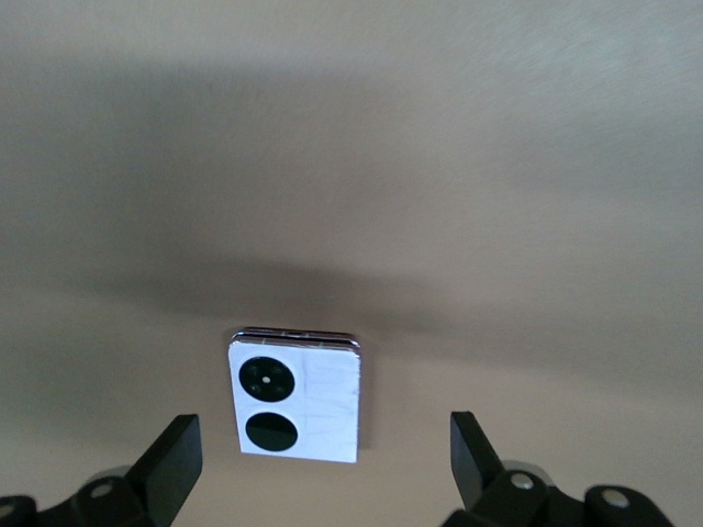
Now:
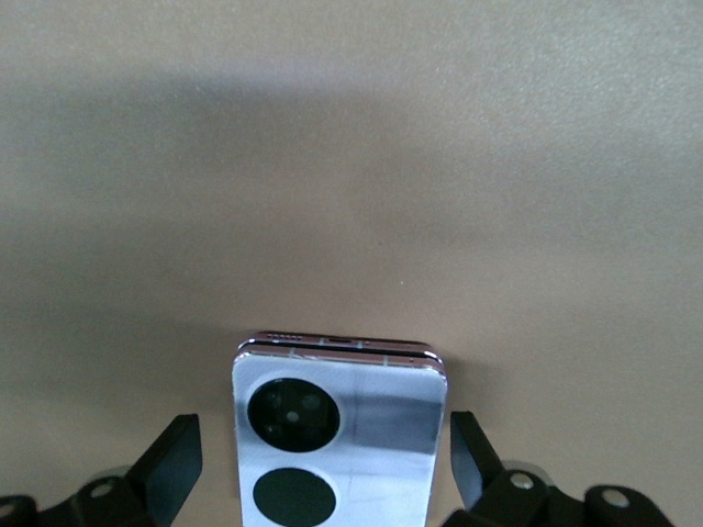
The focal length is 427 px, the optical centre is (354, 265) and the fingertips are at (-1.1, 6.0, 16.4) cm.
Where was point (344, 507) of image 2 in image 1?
[303, 437]
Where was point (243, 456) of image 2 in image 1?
[237, 405]
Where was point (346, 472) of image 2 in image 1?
[302, 415]
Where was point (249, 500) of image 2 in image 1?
[244, 433]
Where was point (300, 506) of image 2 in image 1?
[275, 437]
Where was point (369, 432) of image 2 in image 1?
[314, 389]
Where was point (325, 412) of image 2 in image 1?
[285, 377]
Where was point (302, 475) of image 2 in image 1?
[275, 417]
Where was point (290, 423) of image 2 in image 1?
[265, 384]
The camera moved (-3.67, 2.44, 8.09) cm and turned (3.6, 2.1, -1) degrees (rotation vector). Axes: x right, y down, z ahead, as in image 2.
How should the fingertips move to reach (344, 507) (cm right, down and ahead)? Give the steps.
Same point in image 1: (303, 437)
Lens distortion: small
With the camera's turn undone = (303, 437) rotated by (-3.6, -2.1, 1) degrees = (282, 469)
Disparity in x = 282 - 344 = -62 px
Pixels from centre = 282 - 354 = -72 px
Depth = (focal length * move right - pixels from centre * move ahead) / disparity = (427 * (-3.67) - (-72) * 8.09) / (-62) = (-1567.09 - (-582.48)) / (-62) = -984.61 / (-62) = 15.9 cm
Right of the camera = (x - centre x) * depth / focal length = (344 - 354) * 15.9 / 427 = -0.4 cm
Down from the camera = (y - centre y) * depth / focal length = (507 - 265) * 15.9 / 427 = 9.0 cm
From the fingertips = (right, down, depth) - fingertips = (-0.4, 9.0, 15.9) - (-1.1, 6.0, 16.4) = (0.7, 3.0, -0.5) cm
Between the fingers? no
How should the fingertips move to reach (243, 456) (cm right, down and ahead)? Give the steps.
Same point in image 1: (237, 405)
Lens distortion: small
With the camera's turn undone = (237, 405) rotated by (-3.6, -2.1, 1) degrees = (214, 435)
Disparity in x = 214 - 243 = -29 px
Pixels from centre = 214 - 354 = -140 px
Depth = (focal length * move right - pixels from centre * move ahead) / disparity = (427 * (-3.67) - (-140) * 8.09) / (-29) = (-1567.09 - (-1132.6)) / (-29) = -434.49 / (-29) = 15.0 cm
Right of the camera = (x - centre x) * depth / focal length = (243 - 354) * 15.0 / 427 = -3.9 cm
Down from the camera = (y - centre y) * depth / focal length = (456 - 265) * 15.0 / 427 = 6.7 cm
From the fingertips = (right, down, depth) - fingertips = (-3.9, 6.7, 15.0) - (-1.1, 6.0, 16.4) = (-2.8, 0.7, -1.4) cm
Between the fingers? maybe
